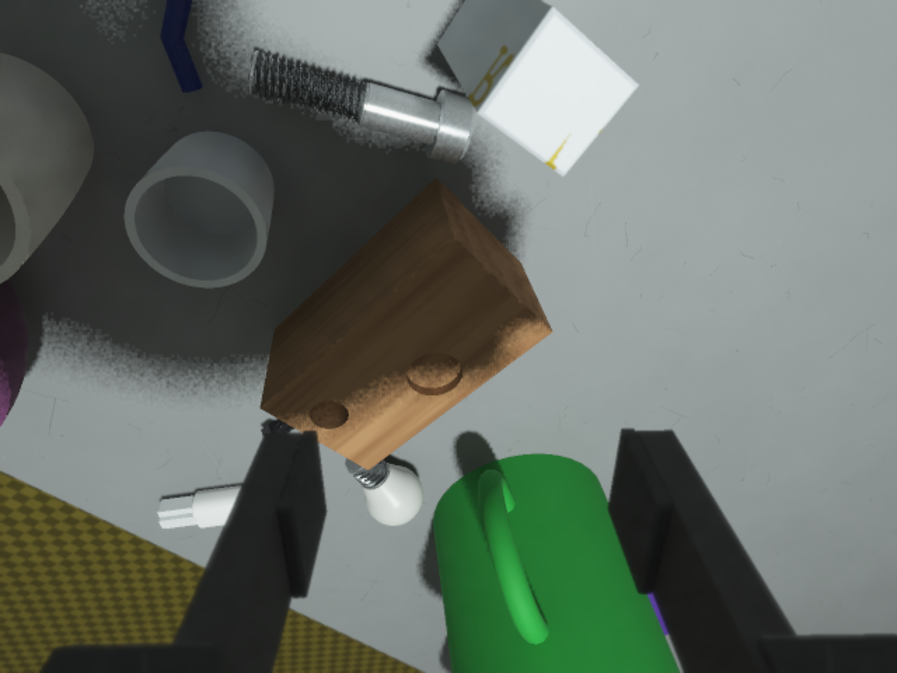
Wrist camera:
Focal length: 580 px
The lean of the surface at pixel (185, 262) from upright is 2 degrees.
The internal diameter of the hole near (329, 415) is 1.2 cm.
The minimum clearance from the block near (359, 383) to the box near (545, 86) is 3.2 cm.
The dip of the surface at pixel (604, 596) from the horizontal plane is 90 degrees.
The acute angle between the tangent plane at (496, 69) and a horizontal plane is 90 degrees.
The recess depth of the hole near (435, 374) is 0.4 cm.
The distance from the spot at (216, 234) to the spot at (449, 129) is 8.0 cm.
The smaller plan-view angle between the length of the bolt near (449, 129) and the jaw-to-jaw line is 17 degrees.
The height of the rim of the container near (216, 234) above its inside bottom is 2.5 cm.
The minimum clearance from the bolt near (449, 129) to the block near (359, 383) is 0.9 cm.
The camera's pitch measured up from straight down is 38 degrees.
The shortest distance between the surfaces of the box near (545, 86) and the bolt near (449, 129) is 0.5 cm.
